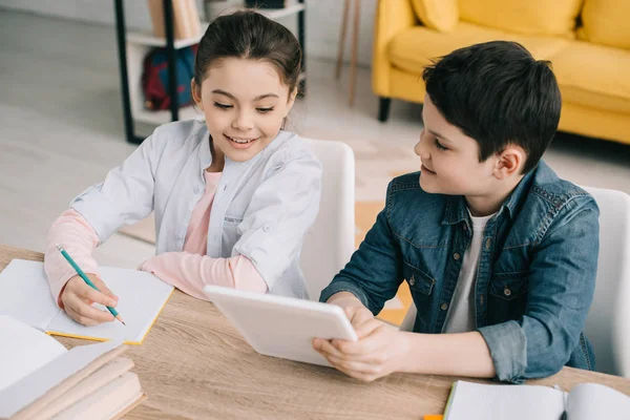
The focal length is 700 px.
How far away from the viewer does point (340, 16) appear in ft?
15.6

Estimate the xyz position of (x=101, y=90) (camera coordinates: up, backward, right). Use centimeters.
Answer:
(74, -431, -132)

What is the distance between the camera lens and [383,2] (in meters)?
3.59

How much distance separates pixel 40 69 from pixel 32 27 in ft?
3.71

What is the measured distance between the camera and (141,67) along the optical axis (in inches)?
139

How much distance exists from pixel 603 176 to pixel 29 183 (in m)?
2.64

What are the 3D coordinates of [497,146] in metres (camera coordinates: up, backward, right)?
(0.10, -1.08, 0.28)

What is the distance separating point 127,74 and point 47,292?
2.50 metres

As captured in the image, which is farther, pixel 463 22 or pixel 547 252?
pixel 463 22

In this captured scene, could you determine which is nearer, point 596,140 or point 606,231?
point 606,231

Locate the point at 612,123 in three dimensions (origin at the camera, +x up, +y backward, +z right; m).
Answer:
(0.40, -3.25, 1.39)

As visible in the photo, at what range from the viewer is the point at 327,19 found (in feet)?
15.8

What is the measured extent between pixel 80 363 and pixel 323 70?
13.3 feet

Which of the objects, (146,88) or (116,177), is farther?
(146,88)

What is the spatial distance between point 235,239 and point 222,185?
113mm

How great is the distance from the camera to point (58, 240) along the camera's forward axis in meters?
1.23

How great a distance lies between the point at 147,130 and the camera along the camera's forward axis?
3.70 meters

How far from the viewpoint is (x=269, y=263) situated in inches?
48.9

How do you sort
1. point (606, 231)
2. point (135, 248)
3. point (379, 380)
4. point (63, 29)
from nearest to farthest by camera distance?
1. point (379, 380)
2. point (606, 231)
3. point (135, 248)
4. point (63, 29)

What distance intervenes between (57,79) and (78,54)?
1.87 ft

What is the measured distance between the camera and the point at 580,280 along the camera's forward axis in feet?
3.39

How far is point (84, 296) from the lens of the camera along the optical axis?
1.08m

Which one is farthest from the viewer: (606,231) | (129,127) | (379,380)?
(129,127)
